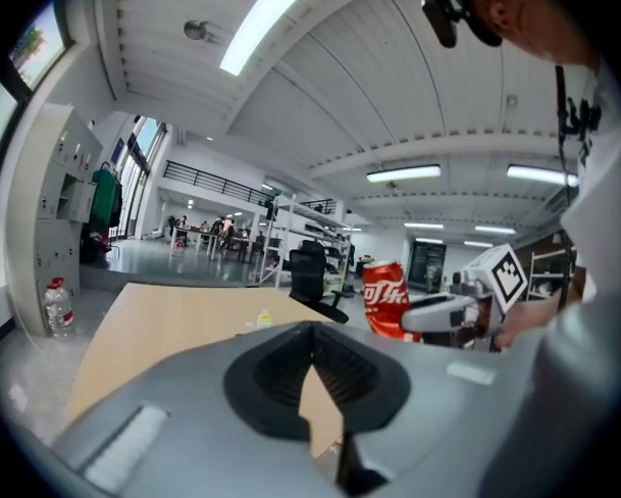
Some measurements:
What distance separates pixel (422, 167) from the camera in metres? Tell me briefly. Close to 1.66 m.
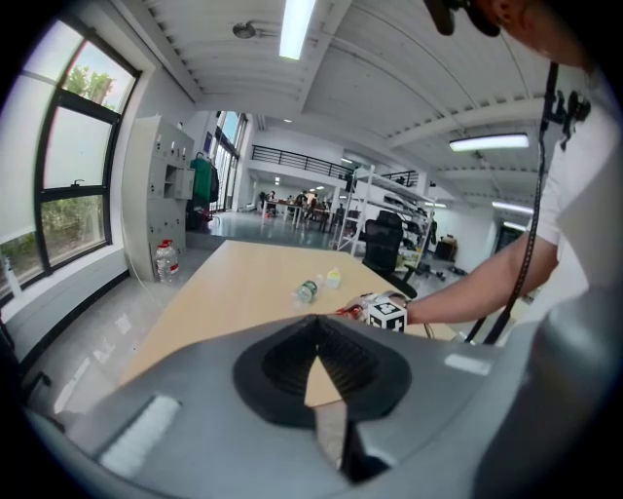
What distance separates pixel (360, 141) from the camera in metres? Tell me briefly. Close to 2.40 m.
